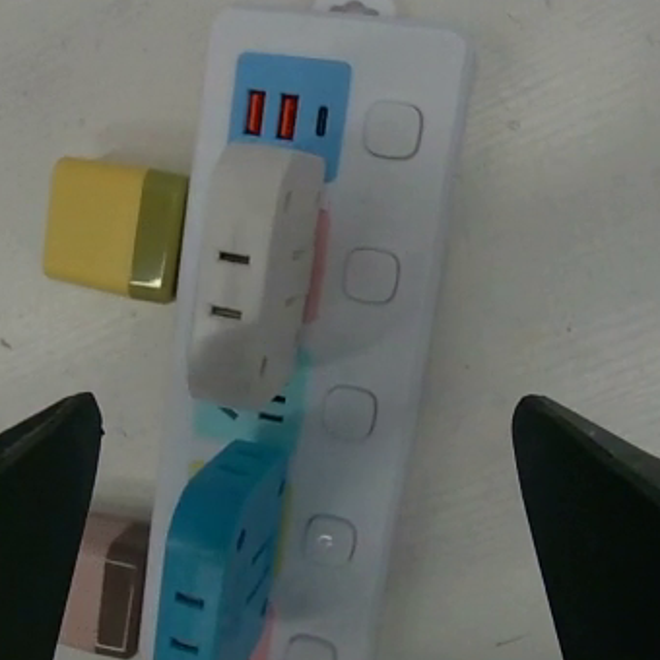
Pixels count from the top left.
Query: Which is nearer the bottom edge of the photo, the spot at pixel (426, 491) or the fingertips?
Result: The spot at pixel (426, 491) is closer to the bottom edge than the fingertips.
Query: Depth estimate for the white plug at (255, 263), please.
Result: The z-distance from the camera to the white plug at (255, 263) is 17.9 centimetres.
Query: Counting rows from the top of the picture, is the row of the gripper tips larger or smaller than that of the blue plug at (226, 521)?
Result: The row number is smaller for the gripper tips.
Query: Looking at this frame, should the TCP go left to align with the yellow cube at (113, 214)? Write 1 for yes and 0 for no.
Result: 1
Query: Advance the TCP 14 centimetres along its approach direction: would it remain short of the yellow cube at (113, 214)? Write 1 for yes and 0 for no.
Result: 0
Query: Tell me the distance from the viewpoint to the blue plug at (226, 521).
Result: The blue plug at (226, 521) sits 18.6 centimetres from the camera.
